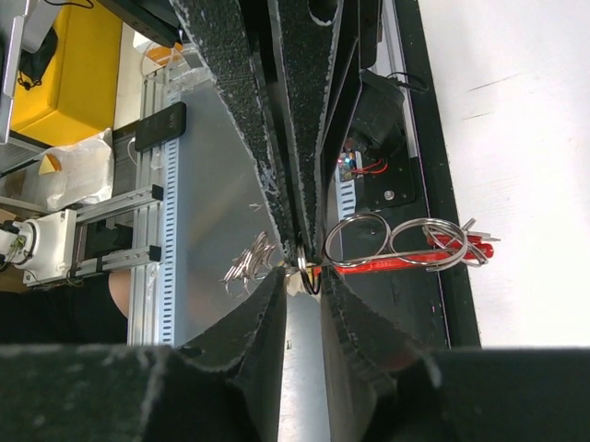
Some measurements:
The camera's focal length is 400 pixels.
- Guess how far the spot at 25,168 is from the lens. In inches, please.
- Roughly 102.9 in
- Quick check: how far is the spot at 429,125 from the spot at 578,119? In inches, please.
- Roughly 6.9 in
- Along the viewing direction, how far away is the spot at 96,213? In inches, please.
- Roughly 34.5 in
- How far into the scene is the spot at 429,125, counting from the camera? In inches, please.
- Roughly 21.9 in
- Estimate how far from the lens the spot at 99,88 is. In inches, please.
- Roughly 86.7 in
